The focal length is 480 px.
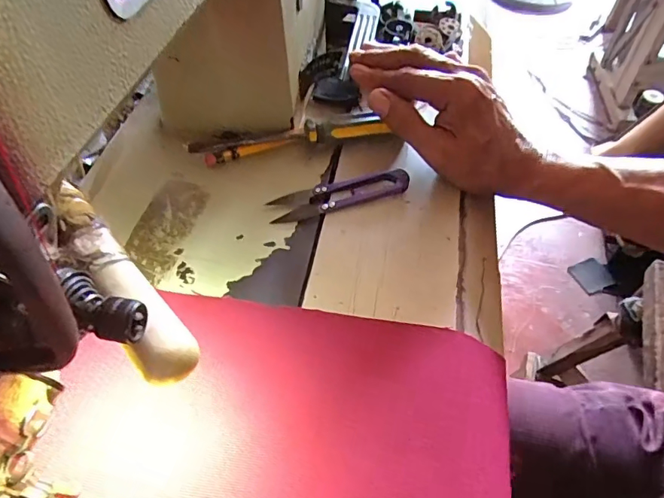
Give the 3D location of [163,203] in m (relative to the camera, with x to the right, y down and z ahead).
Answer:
(-0.118, -0.032, 0.334)

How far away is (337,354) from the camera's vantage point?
0.26 meters

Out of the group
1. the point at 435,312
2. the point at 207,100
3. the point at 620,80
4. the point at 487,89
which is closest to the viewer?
the point at 435,312

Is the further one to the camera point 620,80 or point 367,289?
point 620,80

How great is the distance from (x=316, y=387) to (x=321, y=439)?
27mm

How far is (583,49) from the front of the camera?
2.09 m

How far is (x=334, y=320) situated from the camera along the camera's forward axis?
27.6 cm

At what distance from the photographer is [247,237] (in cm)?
31.7

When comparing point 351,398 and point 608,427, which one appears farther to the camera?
point 608,427

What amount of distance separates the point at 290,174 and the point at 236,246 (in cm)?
7.5

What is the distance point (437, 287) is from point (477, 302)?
2.9 centimetres

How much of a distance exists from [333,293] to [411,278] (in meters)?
0.05

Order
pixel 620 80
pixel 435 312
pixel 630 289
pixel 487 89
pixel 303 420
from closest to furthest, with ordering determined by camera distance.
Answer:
pixel 303 420 < pixel 435 312 < pixel 487 89 < pixel 630 289 < pixel 620 80

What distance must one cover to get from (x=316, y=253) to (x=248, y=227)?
51 millimetres

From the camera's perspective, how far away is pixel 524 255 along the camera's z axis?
1300 mm

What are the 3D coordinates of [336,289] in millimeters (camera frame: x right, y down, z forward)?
(3, 25, 290)

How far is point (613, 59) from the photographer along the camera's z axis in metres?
1.83

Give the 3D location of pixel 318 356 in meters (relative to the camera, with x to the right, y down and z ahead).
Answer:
(-0.008, 0.059, 0.263)

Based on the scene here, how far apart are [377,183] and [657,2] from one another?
1.60m

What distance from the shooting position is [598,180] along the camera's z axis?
12.88 inches

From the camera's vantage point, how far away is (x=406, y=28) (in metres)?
0.46

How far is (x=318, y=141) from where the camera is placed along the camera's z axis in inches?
14.43
